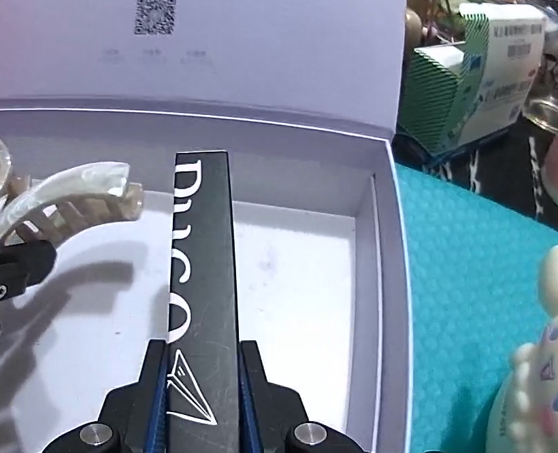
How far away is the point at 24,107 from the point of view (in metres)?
0.178

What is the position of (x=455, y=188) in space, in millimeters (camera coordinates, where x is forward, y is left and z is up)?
(239, -108, 24)

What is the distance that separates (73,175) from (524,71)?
294 mm

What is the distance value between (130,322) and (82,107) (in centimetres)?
10.4

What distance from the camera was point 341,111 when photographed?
0.176 m

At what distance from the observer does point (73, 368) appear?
15.6 centimetres

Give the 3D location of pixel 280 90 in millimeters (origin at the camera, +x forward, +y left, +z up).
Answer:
(174, -2, 58)

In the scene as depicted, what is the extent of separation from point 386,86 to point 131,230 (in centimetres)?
14.1

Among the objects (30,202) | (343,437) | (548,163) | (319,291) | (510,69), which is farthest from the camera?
(548,163)

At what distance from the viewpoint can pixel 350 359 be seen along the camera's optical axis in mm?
172

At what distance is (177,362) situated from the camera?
95mm

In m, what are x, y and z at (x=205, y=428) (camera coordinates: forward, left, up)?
(0.085, 0.015, -0.045)

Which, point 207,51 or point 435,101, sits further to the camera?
point 435,101

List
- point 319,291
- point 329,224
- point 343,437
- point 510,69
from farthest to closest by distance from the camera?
point 510,69 → point 329,224 → point 319,291 → point 343,437

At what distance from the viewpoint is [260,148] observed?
0.189m

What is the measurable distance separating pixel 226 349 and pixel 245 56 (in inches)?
4.94

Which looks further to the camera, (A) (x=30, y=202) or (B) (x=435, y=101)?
(B) (x=435, y=101)

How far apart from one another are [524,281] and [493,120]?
4.99 inches

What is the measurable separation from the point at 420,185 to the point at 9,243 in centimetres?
21.5

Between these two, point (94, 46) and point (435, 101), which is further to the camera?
point (435, 101)

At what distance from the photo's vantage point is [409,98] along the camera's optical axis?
0.844 feet

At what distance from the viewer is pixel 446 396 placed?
169 mm

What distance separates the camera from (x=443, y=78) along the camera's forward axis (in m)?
0.227
